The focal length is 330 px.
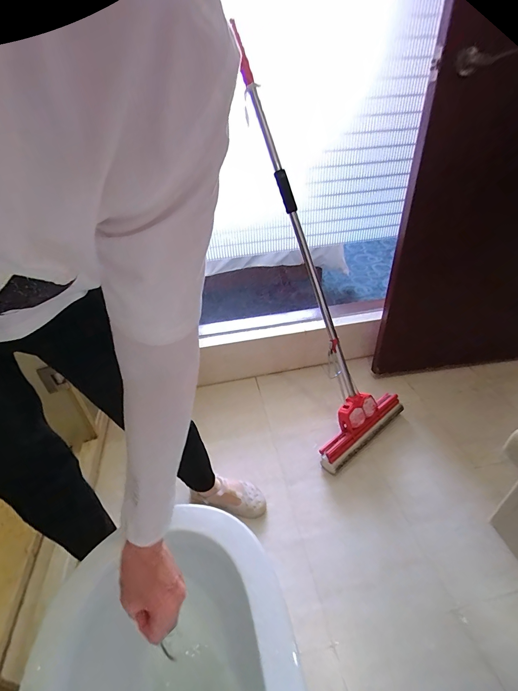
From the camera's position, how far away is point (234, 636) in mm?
534

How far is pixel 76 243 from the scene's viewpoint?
178 mm

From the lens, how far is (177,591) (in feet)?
1.261

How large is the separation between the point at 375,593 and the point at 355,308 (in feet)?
3.157

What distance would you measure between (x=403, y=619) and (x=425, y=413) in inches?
26.61

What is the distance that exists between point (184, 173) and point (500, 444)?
4.017 ft

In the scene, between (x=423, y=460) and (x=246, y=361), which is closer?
(x=423, y=460)

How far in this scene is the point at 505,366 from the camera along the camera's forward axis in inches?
53.05

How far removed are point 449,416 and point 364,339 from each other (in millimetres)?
414

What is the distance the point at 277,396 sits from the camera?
1.306m

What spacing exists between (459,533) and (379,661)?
347 millimetres

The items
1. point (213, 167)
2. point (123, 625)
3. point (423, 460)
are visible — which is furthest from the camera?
point (423, 460)

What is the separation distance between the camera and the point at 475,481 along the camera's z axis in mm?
991

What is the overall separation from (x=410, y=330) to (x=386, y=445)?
406mm

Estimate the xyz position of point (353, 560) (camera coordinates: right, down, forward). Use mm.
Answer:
(243, 553, 841)

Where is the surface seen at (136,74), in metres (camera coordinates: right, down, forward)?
(-0.054, -0.121, 0.146)

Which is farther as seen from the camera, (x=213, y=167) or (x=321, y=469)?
(x=321, y=469)

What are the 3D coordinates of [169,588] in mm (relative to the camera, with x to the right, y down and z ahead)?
(-104, 282, 380)

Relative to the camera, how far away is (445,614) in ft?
2.410

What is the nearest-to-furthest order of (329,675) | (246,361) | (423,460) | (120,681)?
(120,681)
(329,675)
(423,460)
(246,361)

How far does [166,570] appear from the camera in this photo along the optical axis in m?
0.387

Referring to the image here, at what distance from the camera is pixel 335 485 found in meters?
0.987
